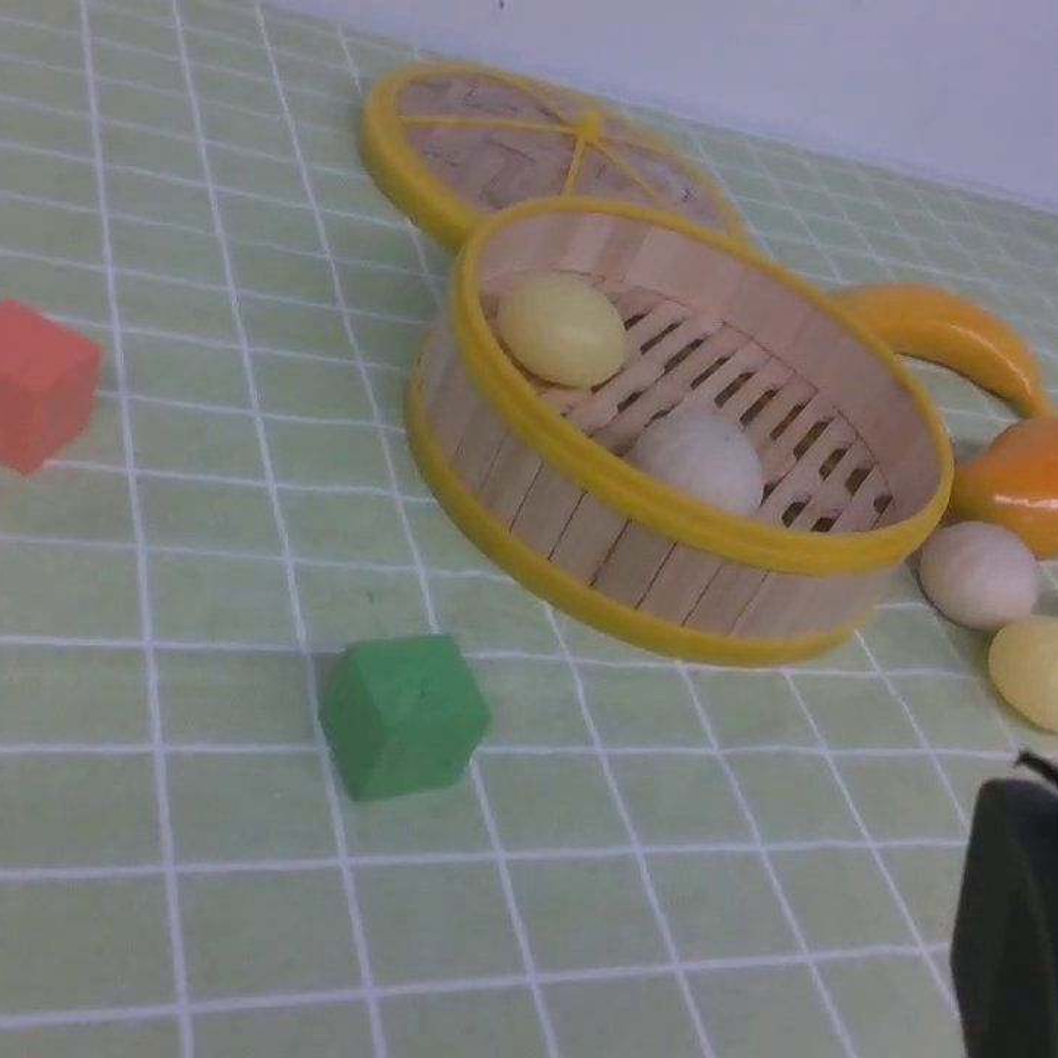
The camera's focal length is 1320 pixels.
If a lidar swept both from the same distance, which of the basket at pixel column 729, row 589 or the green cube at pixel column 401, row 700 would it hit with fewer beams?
the green cube
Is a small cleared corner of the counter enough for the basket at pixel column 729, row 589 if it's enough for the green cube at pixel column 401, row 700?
no
